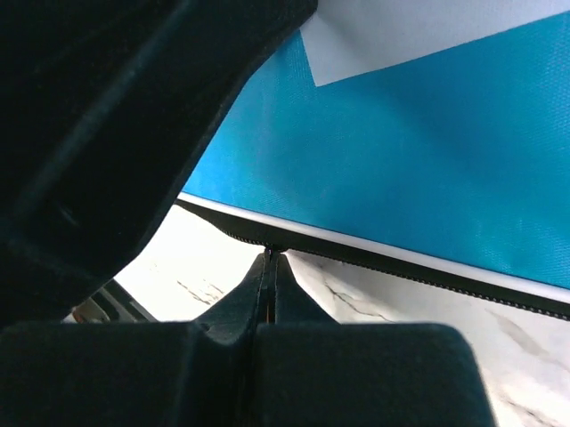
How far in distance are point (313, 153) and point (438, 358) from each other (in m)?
0.09

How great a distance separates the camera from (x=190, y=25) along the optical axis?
0.06 metres

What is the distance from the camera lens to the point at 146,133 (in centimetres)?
6.4

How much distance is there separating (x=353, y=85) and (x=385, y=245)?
0.05m

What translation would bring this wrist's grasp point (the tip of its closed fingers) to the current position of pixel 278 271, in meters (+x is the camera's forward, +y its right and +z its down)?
(-0.029, 0.003, 0.000)

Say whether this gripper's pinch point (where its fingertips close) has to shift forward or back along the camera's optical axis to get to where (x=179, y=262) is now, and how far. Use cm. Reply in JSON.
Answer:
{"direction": "forward", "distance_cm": 7.2}

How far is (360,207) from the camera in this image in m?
0.11

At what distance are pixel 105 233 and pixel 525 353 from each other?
0.13m

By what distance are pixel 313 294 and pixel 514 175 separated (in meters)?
0.10

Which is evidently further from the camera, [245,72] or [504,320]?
[504,320]

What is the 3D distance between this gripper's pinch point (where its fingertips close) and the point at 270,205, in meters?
0.03

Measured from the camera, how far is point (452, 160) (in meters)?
0.09

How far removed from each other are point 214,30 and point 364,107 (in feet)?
0.17

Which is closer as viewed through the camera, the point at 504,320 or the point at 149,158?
the point at 149,158

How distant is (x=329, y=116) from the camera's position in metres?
0.11

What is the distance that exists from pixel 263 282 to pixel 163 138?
5.8 centimetres

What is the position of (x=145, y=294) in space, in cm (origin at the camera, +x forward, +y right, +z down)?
(27.2, -11.1, 6.1)

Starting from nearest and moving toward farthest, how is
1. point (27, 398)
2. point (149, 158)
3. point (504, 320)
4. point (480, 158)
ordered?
point (27, 398), point (149, 158), point (480, 158), point (504, 320)

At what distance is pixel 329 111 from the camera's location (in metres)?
0.10

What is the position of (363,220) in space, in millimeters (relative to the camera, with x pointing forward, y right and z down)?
(112, 24, 2)

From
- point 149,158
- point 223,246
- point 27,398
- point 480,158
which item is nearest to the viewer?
point 27,398

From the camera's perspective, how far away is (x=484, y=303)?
0.381ft

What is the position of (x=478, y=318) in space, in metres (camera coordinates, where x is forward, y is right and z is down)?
(0.119, 0.066, 0.036)

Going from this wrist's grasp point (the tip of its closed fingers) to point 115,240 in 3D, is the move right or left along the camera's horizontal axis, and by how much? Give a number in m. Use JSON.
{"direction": "left", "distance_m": 0.025}

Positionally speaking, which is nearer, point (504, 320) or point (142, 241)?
point (142, 241)

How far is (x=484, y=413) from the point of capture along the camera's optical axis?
2.9 cm

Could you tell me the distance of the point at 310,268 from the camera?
0.15 meters
